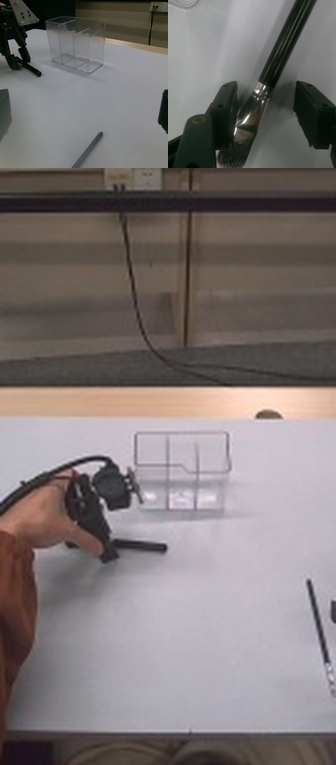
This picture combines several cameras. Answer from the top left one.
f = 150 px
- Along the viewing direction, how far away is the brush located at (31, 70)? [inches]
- ~13.7 inches
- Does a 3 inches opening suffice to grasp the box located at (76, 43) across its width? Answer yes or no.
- no
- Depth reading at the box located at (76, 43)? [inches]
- ~12.3 inches
